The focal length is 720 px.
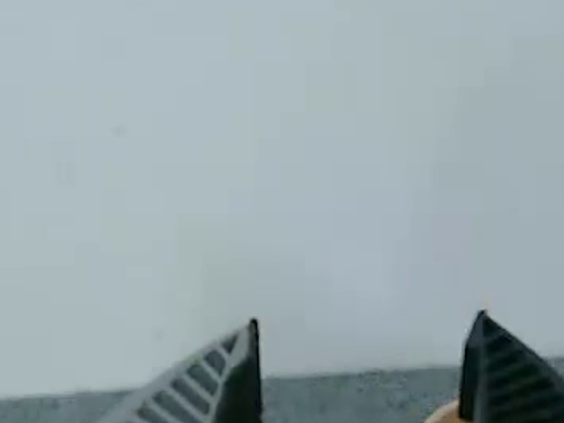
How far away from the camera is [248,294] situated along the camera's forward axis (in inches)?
18.15

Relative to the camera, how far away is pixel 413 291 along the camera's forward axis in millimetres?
480

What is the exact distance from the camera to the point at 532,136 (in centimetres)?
43.4

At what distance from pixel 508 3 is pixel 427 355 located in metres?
0.233

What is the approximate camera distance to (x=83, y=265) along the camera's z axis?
0.432 meters

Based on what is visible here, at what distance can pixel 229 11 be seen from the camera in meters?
0.371

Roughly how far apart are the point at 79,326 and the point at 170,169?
116mm

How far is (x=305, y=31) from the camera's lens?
1.253 feet

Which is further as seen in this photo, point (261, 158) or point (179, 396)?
point (261, 158)

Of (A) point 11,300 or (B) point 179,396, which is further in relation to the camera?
(A) point 11,300

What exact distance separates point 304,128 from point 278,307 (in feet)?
0.409

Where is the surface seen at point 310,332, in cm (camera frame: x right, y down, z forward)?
(1.9, 8.0, 48.0)

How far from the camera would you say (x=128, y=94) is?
384 millimetres

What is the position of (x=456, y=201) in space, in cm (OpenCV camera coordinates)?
(10.9, -0.6, 45.1)

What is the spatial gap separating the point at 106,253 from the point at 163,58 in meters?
0.123

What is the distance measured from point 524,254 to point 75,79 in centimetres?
30.3

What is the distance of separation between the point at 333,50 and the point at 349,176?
3.10 inches

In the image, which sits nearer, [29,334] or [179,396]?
[179,396]

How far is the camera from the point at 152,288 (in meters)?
0.446

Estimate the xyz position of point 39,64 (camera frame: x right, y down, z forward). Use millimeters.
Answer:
(-121, -73, 368)

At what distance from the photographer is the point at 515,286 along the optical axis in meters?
0.492
